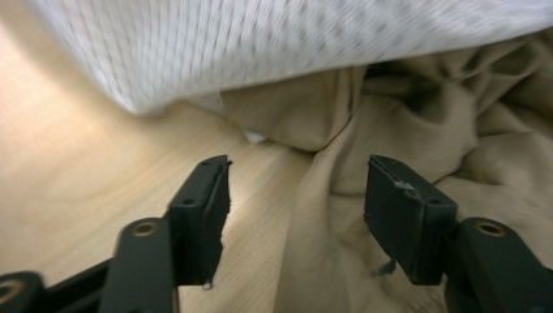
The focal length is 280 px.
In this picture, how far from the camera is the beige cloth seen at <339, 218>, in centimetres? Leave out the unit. 11.8
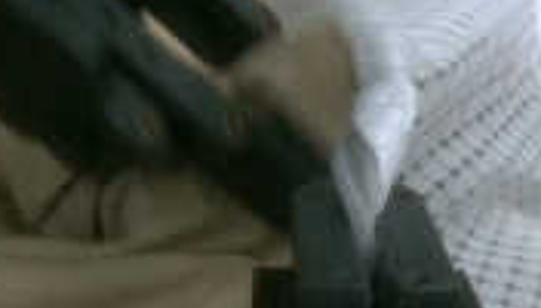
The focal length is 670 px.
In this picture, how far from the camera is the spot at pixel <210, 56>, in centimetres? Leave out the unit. 18.1
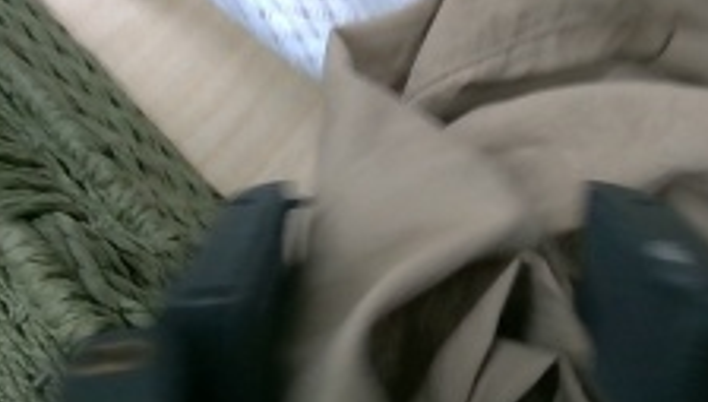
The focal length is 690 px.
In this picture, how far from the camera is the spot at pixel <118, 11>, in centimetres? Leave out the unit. 26.5
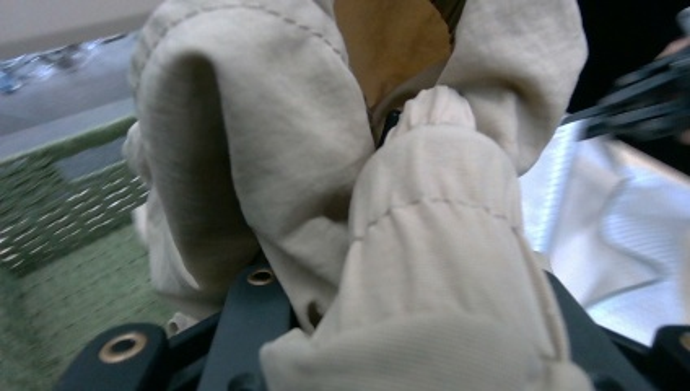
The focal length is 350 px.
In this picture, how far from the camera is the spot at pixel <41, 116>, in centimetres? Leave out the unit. 154.8
